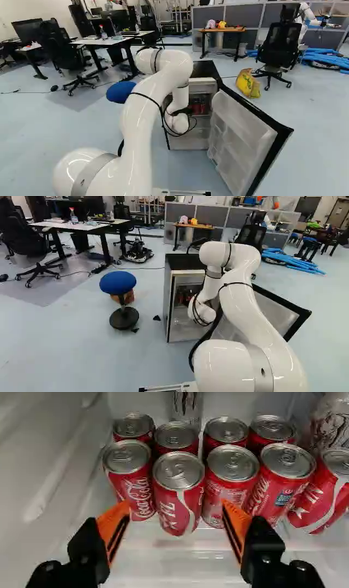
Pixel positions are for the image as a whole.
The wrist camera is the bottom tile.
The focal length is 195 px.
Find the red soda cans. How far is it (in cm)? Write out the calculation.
Location: (170, 504)
Opposite edges: (153, 493), (202, 493)
Apparent size = 202 - 153 = 49 px
Actual size ≈ 5.0 cm
Depth = focal length * actual size / apparent size = 195 * 5.0 / 49 = 19.9 cm
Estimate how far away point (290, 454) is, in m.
0.205
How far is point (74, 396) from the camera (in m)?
0.279
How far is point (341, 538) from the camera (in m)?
0.246
